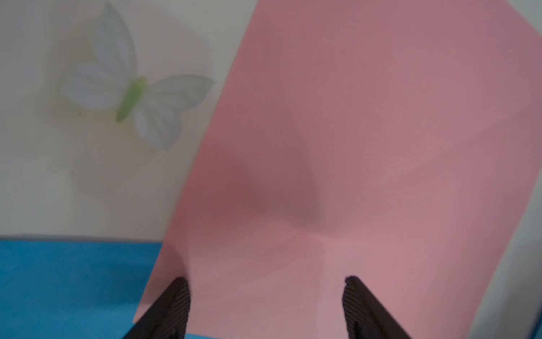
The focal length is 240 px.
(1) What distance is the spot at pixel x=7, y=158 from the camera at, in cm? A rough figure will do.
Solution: approx. 8 cm
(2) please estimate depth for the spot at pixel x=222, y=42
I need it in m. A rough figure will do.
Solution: approx. 0.09 m
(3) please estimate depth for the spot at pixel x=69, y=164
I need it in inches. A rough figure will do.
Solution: approx. 3 in
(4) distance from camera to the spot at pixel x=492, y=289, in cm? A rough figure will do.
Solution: approx. 16 cm
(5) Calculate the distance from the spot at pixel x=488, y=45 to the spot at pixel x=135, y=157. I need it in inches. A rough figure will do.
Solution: approx. 7 in
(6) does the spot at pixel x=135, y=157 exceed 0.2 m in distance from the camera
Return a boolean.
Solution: false
